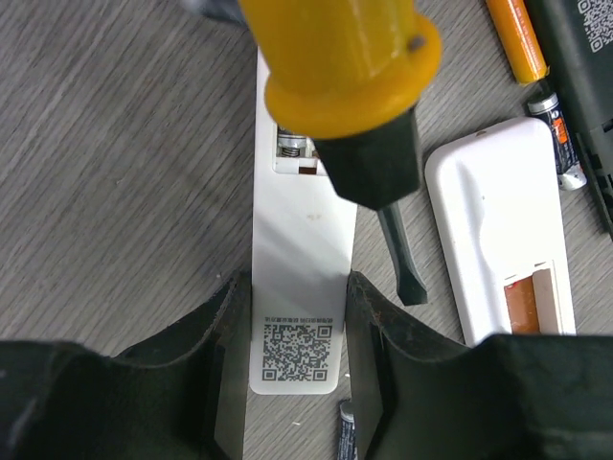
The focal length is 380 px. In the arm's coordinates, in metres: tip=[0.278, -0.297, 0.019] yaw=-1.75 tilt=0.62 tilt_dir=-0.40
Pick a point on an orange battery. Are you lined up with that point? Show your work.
Orange battery: pixel (510, 14)
Going straight down, the gripper lands at: (298, 278)
Error right in the image ≈ 0.075 m
Error up in the image ≈ 0.096 m
Image right, in the arm's axes = (cos(yaw), sin(yaw)) = (cos(-1.75), sin(-1.75)) = (-0.178, -0.984)
Image up, in the arm's axes = (-sin(yaw), cos(yaw)) = (0.984, -0.178)
Move = error right × image right + error up × image up = 0.075 × (-0.178, -0.984) + 0.096 × (0.984, -0.178) = (0.081, -0.091) m
Target = tip + move = (0.278, -0.297) + (0.081, -0.091) = (0.359, -0.388) m
Distance to move = √(0.081² + (-0.091)²) = 0.122 m
Lined up (within 0.02 m)? 0.122 ≥ 0.02, so no
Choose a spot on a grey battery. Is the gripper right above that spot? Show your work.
Grey battery: pixel (546, 109)
Going straight down, the gripper lands at: (298, 278)
Error right in the image ≈ 0.096 m
Error up in the image ≈ 0.064 m
Image right, in the arm's axes = (cos(yaw), sin(yaw)) = (cos(-1.75), sin(-1.75)) = (-0.178, -0.984)
Image up, in the arm's axes = (-sin(yaw), cos(yaw)) = (0.984, -0.178)
Move = error right × image right + error up × image up = 0.096 × (-0.178, -0.984) + 0.064 × (0.984, -0.178) = (0.046, -0.106) m
Target = tip + move = (0.278, -0.297) + (0.046, -0.106) = (0.324, -0.403) m
Distance to move = √(0.046² + (-0.106)²) = 0.116 m
Lined up (within 0.02 m)? 0.116 ≥ 0.02, so no
